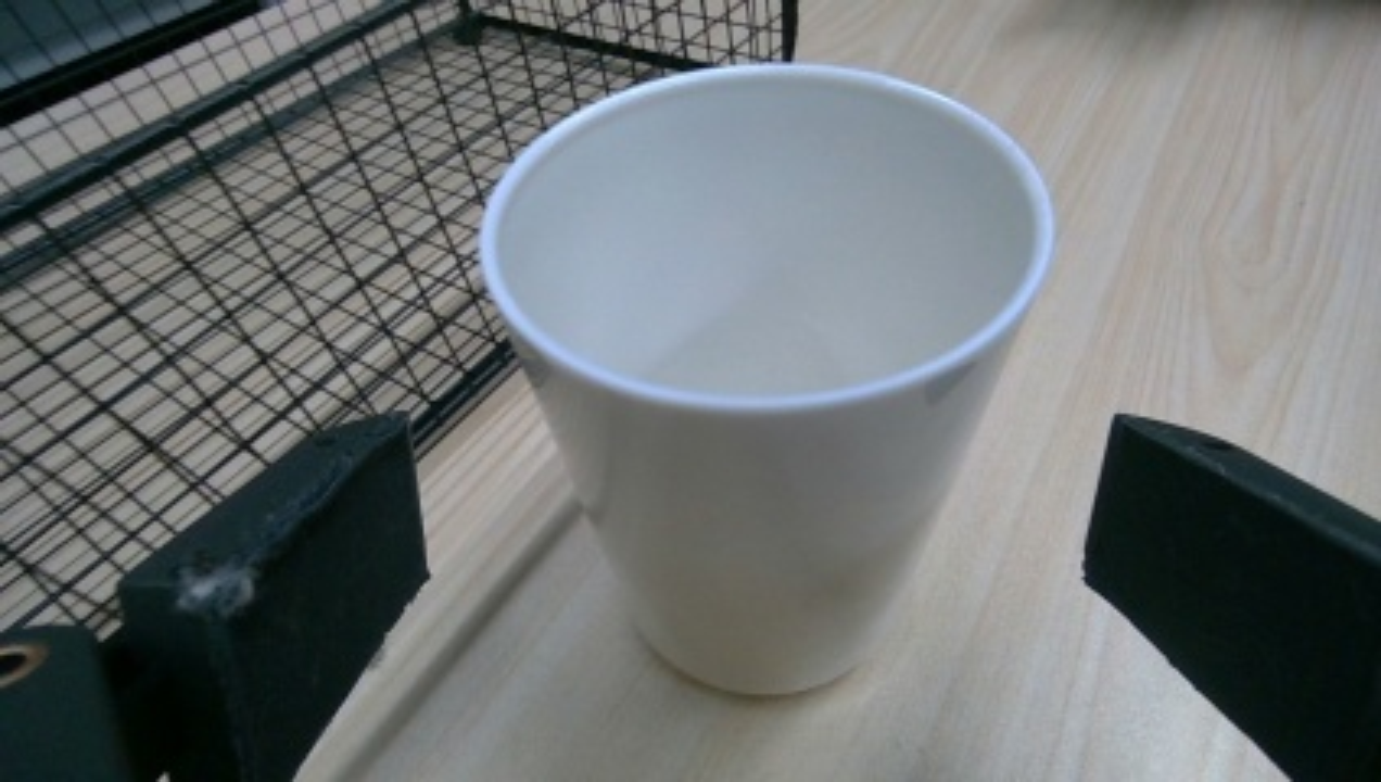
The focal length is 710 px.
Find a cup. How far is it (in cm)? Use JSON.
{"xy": [767, 405], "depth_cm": 6.9}
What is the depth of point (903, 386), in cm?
6.9
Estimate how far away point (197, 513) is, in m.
0.188
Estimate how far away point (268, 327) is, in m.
0.235
